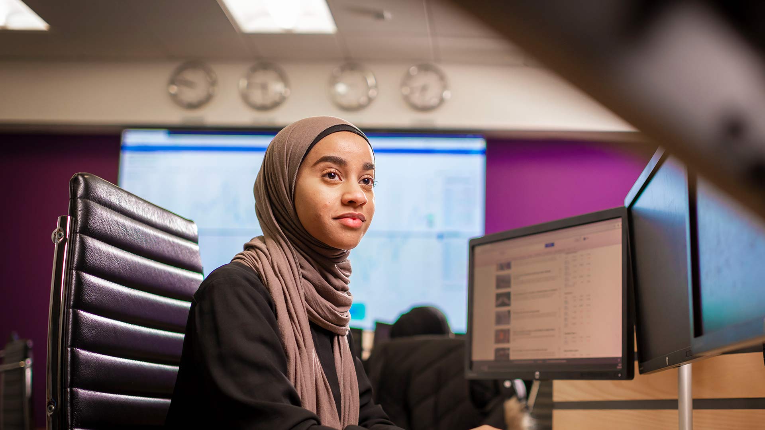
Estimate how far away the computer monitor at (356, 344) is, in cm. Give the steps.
Endpoints: (359, 328), (360, 359)
Actual size ≈ 15.7 cm
Size in pixels = sqrt((360 - 359)^2 + (359 - 328)^2) = 31 px
Focal length ≈ 650 px
Depth = focal length * actual size / size in pixels = 650 * 15.7 / 31 = 329.2 cm
